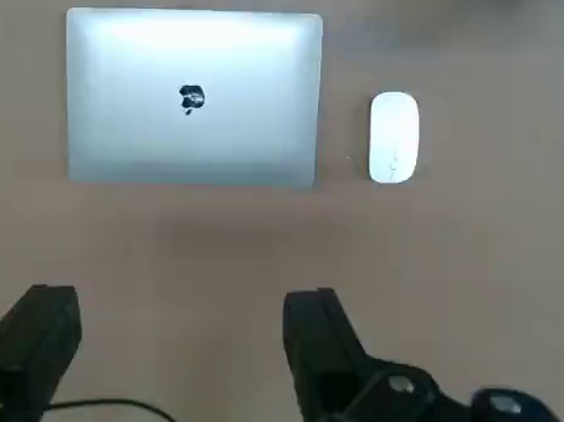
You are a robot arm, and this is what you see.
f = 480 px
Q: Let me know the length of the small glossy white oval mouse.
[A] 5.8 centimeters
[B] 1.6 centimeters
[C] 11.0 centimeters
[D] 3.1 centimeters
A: [C] 11.0 centimeters
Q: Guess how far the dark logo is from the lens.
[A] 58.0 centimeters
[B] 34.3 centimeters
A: [A] 58.0 centimeters
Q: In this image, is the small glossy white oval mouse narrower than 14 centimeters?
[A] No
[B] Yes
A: [B] Yes
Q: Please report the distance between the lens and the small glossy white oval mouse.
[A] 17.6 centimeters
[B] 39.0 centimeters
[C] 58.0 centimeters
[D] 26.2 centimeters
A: [C] 58.0 centimeters
